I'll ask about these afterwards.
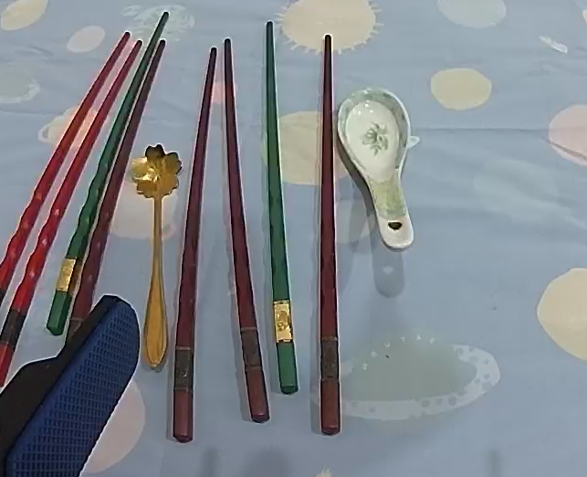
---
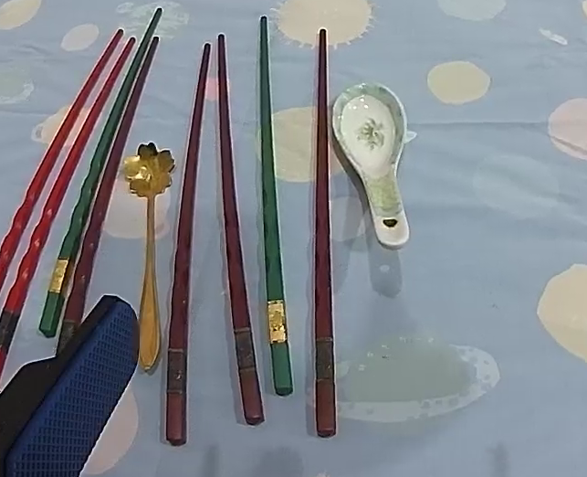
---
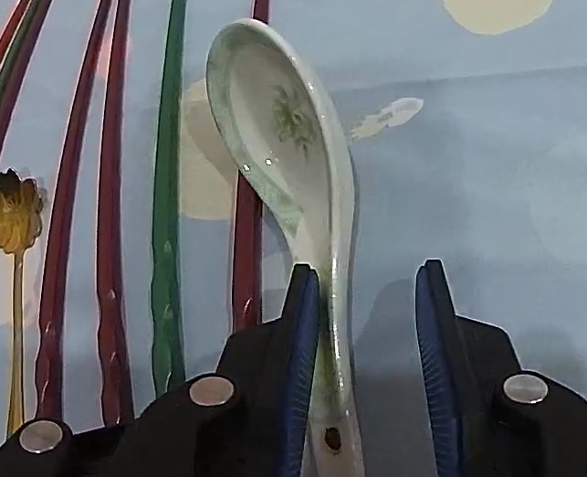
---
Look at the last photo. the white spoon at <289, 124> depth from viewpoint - 14 cm
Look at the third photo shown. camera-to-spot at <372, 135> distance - 15 cm
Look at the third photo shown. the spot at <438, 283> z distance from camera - 11 cm
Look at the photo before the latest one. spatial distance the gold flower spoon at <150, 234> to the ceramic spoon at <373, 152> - 12 cm
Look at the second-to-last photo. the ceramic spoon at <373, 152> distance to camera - 28 cm
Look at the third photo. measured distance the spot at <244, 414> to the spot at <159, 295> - 8 cm
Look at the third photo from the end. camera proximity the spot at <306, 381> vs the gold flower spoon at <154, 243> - the spot at <306, 381>
